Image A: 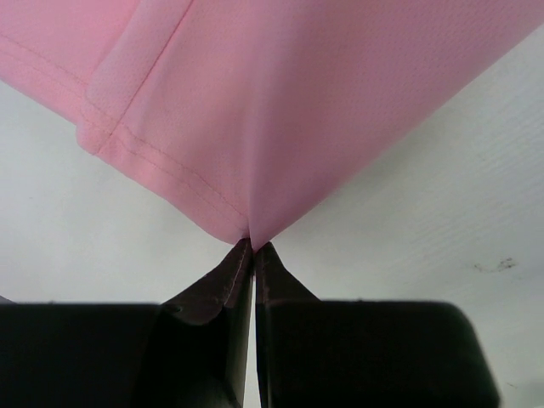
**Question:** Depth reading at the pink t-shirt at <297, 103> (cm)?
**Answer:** 12.3

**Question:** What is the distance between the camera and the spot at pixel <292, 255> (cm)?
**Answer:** 17.5

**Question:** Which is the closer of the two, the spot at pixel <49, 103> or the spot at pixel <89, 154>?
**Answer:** spot at pixel <49, 103>

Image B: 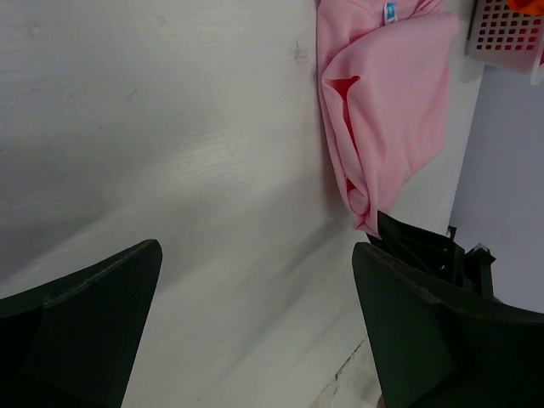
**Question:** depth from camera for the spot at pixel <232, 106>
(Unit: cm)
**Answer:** 20.7

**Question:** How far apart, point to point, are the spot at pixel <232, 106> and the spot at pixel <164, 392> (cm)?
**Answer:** 20.1

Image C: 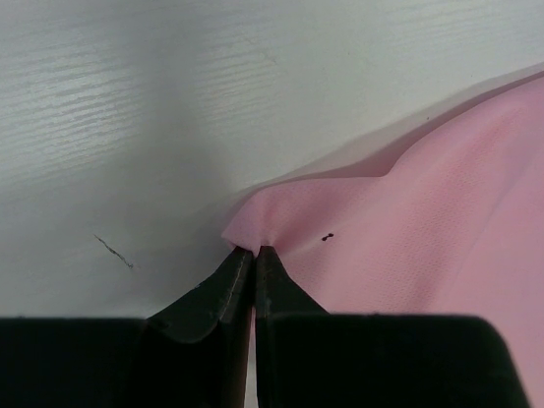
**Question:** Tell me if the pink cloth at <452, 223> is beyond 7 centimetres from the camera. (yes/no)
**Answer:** yes

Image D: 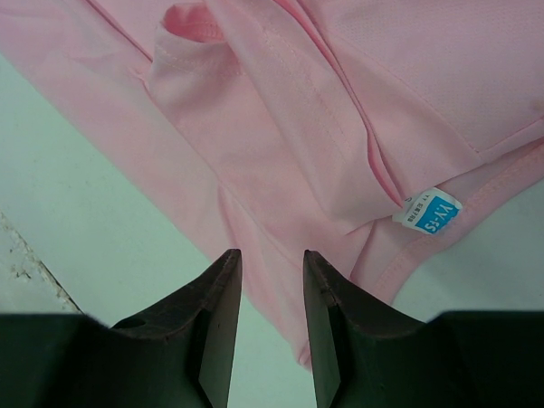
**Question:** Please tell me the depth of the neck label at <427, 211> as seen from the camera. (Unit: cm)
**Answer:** 18.0

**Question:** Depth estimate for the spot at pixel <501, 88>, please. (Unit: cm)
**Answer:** 15.1

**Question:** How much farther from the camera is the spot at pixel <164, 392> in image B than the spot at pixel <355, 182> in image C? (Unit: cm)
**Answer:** 8.3

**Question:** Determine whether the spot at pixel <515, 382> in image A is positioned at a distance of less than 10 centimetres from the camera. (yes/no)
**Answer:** no

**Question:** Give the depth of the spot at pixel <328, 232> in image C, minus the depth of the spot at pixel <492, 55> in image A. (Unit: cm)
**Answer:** 4.9

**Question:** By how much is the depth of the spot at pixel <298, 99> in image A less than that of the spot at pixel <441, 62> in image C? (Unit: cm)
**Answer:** 2.5

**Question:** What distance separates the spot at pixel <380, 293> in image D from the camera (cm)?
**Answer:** 20.9

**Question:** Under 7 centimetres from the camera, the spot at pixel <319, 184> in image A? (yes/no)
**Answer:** no

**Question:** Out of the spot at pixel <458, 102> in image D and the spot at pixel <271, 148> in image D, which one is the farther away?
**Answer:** spot at pixel <271, 148> in image D

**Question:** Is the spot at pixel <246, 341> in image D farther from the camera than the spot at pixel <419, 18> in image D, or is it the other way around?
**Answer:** spot at pixel <246, 341> in image D

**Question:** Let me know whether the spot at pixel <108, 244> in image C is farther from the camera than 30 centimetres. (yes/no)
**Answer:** no

